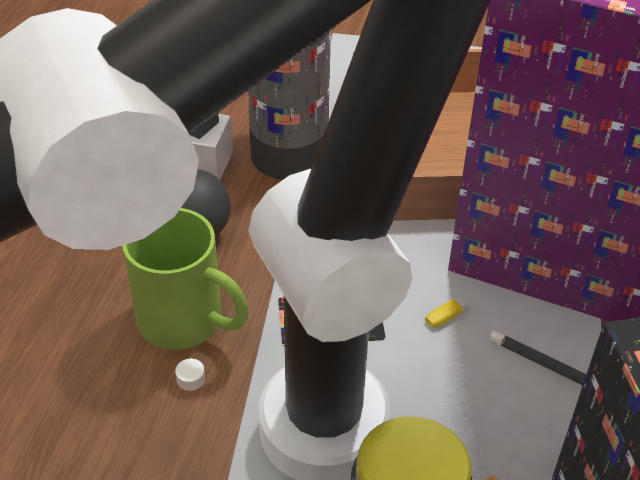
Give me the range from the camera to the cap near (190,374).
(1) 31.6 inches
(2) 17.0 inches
1
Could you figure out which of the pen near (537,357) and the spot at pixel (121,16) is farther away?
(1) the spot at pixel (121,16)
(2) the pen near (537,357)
1
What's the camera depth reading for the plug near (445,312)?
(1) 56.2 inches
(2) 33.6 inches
2
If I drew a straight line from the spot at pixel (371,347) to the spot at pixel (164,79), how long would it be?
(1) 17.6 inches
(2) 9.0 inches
1
